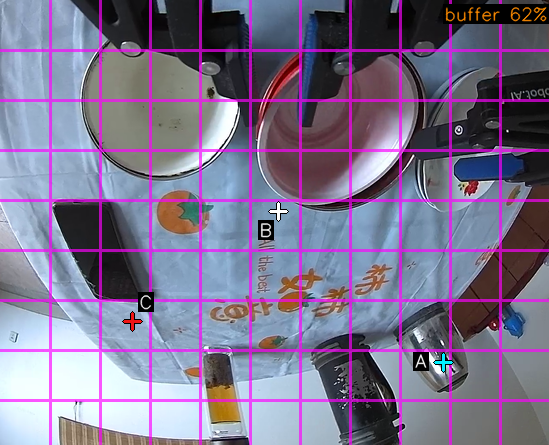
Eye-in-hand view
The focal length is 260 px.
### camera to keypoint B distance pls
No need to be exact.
Somewhere near 0.27 metres.

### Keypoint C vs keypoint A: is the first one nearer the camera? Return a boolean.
true

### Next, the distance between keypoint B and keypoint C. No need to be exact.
Roughly 0.30 metres in a straight line.

